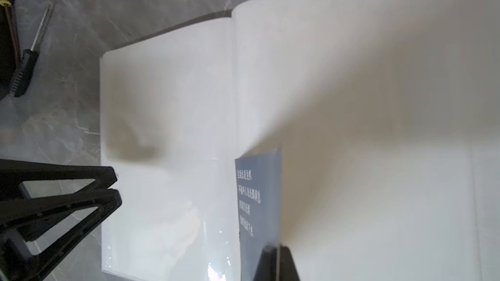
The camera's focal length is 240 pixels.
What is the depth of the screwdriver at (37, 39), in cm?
34.6
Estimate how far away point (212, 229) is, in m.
0.224
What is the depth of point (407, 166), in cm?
16.5
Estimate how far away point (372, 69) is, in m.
0.176
